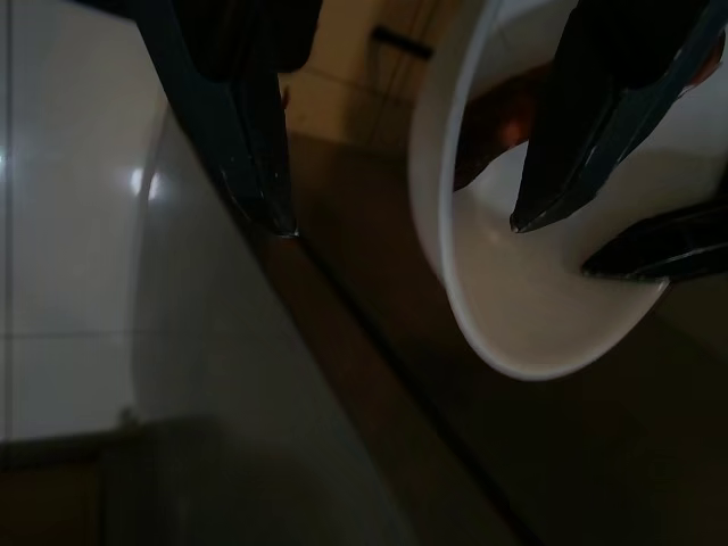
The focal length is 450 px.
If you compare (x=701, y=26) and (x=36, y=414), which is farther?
(x=36, y=414)

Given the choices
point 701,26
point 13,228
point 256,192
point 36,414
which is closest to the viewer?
point 701,26

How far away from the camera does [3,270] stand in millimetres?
686

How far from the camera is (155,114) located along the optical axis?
2.221ft

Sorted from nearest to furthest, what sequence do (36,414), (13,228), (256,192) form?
(256,192) → (13,228) → (36,414)

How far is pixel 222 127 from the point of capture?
0.236 ft

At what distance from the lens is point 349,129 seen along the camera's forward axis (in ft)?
2.875

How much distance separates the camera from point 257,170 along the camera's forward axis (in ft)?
0.263

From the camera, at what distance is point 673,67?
65 mm

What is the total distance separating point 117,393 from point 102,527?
0.244 metres

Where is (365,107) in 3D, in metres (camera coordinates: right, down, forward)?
(0.002, -0.337, 0.875)

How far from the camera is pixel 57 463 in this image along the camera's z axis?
34.70 inches

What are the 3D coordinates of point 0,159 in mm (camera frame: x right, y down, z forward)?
(-496, -165, 609)

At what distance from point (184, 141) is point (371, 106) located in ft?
1.374

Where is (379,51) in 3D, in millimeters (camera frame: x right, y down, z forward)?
(27, -432, 846)

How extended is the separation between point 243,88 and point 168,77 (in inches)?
0.45

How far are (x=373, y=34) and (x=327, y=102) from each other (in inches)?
5.97

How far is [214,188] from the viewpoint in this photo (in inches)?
18.37

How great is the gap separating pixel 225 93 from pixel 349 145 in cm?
83.6

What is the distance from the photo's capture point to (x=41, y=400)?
0.826 meters

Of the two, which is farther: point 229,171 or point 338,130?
point 338,130

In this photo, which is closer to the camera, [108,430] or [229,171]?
[229,171]

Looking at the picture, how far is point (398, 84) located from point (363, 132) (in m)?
0.118
